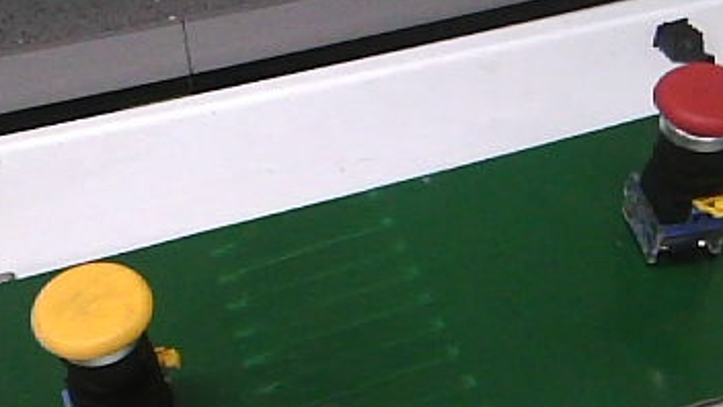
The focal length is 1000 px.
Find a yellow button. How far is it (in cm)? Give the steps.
Location: (93, 311)
Endpoints: (34, 327), (151, 294)
Apparent size = sqrt((151 - 34)^2 + (327 - 294)^2) = 122 px
Actual size ≈ 3.7 cm
Depth = focal length * actual size / apparent size = 1000 * 3.7 / 122 = 30.3 cm
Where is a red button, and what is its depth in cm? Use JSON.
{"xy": [705, 99], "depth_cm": 36.1}
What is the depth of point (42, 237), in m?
0.535
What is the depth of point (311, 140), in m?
0.574
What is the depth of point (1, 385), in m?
0.388
